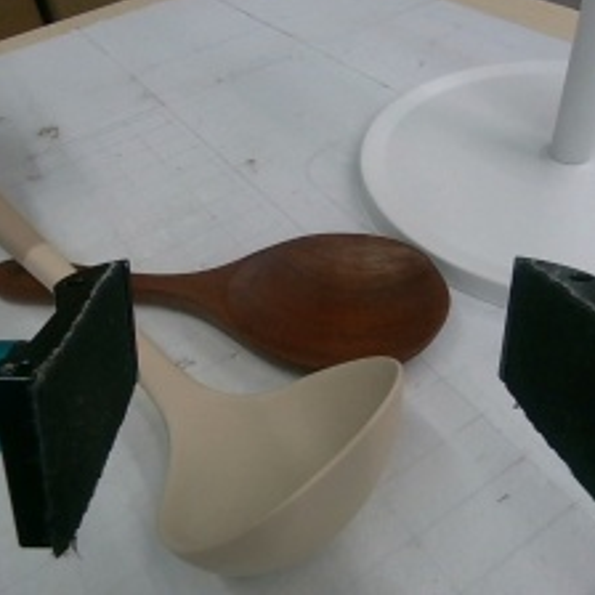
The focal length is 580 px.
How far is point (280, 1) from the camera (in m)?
0.519
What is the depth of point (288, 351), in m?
0.221
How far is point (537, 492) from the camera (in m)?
0.184
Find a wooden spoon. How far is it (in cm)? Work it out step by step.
Pixel: (333, 298)
Opposite edges: (192, 313), (448, 289)
Size in the image = sqrt((448 - 192)^2 + (313 - 289)^2) = 257 px
True size: about 10.6 cm
Depth = focal length * true size / size in the image = 580 * 10.6 / 257 = 23.9 cm
